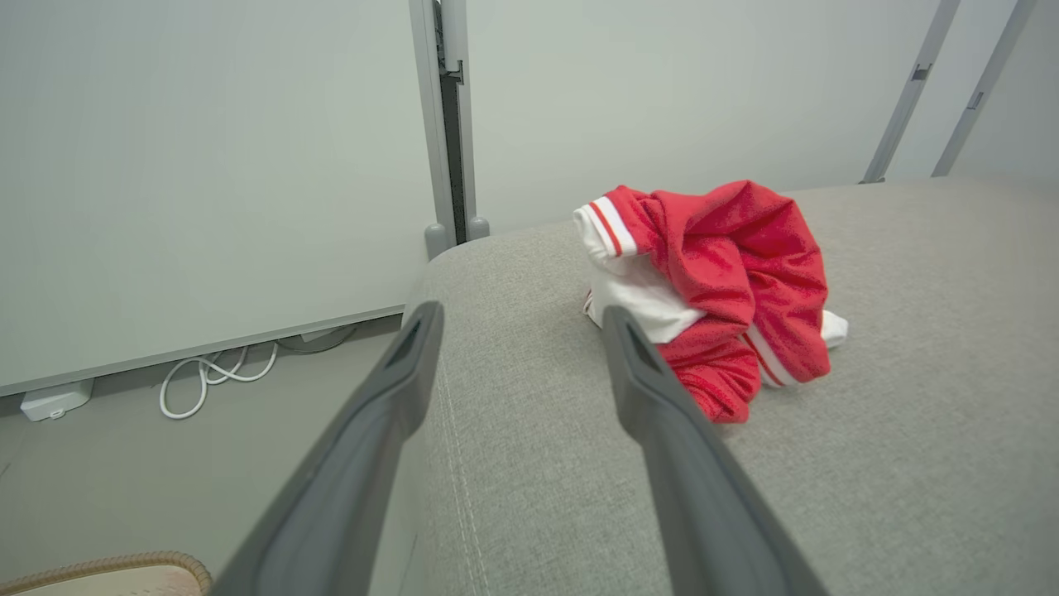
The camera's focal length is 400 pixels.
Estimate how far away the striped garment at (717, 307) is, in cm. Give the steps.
True size: about 12.5 cm
Edges: (654, 191), (761, 386)
Size in the image = sqrt((761 - 654)^2 + (386 - 191)^2) = 222 px
Distance = focal length * true size / size in the image = 400 * 12.5 / 222 = 22.5 cm
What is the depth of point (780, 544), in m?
0.05
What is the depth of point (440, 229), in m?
0.72
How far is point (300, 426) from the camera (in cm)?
65.3
